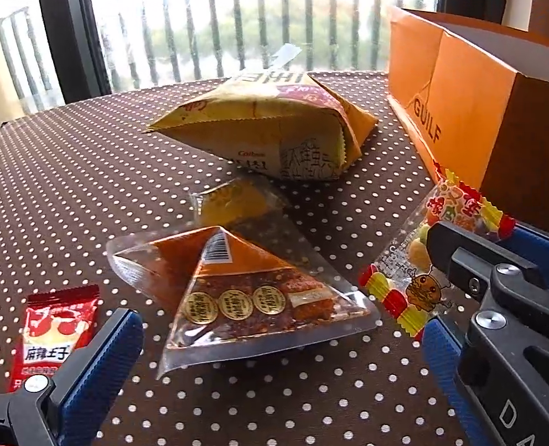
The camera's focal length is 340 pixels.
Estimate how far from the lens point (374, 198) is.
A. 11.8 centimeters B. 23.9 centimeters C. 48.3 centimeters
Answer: B
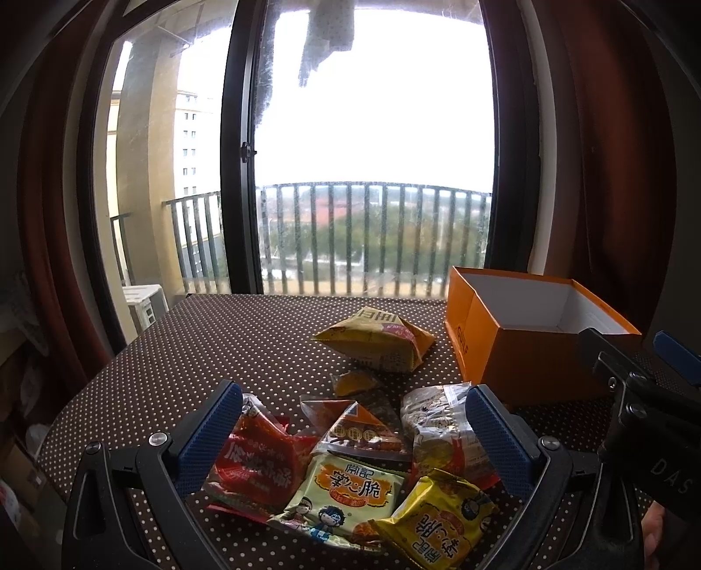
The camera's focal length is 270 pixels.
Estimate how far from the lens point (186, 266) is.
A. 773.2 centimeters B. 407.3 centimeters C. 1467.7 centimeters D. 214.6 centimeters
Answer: D
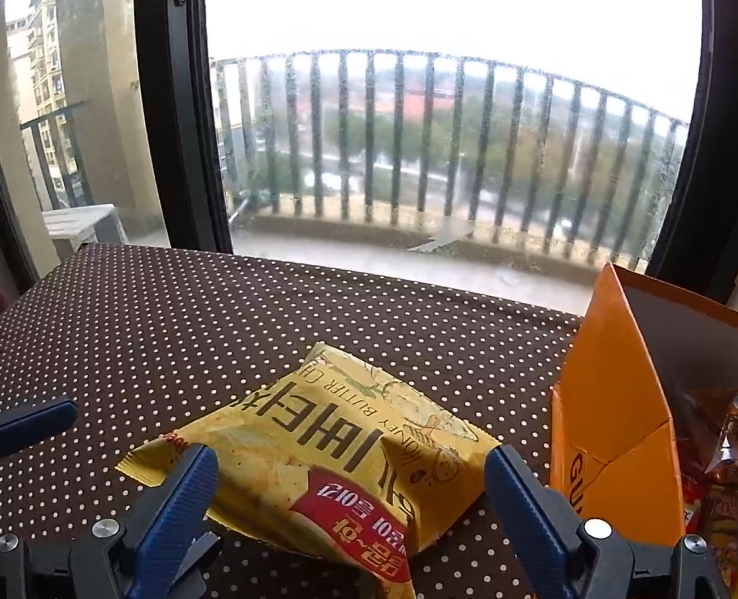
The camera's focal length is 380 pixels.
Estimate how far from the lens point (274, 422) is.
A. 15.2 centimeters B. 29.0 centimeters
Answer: A
